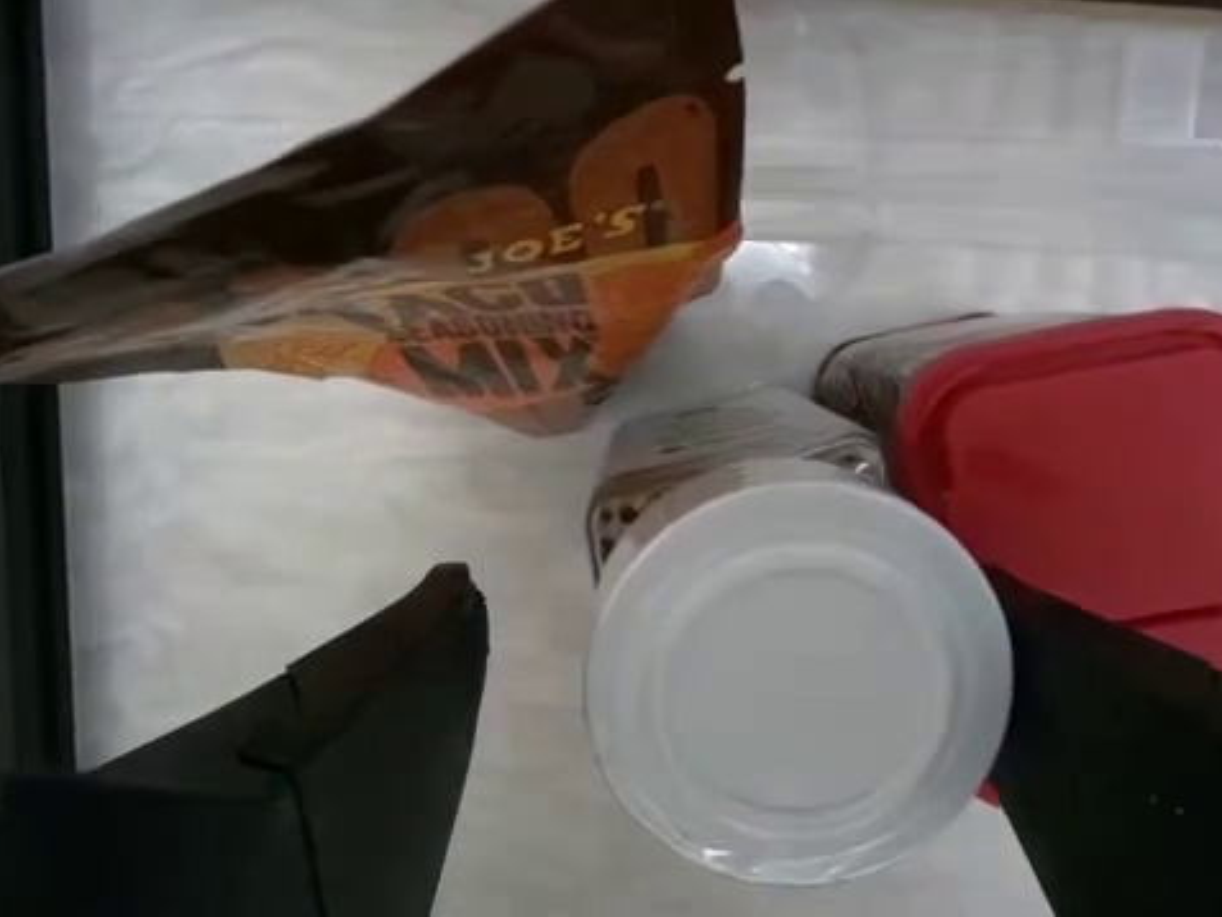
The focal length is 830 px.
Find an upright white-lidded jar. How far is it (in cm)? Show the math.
Pixel: (798, 662)
Edge pixels: (593, 637), (1008, 637)
Span in pixels = 1008 - 593 = 415 px
Real span ≈ 4.1 cm
Distance from the camera = focal length × real span / span in pixels = 830 × 4.1 / 415 = 8.2 cm
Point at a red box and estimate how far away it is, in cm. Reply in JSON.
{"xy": [1105, 470], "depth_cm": 10.7}
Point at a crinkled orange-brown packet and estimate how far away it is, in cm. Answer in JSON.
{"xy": [426, 252], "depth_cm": 8.1}
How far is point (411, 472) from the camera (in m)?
0.19
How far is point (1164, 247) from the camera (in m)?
0.18
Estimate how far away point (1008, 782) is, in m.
0.09
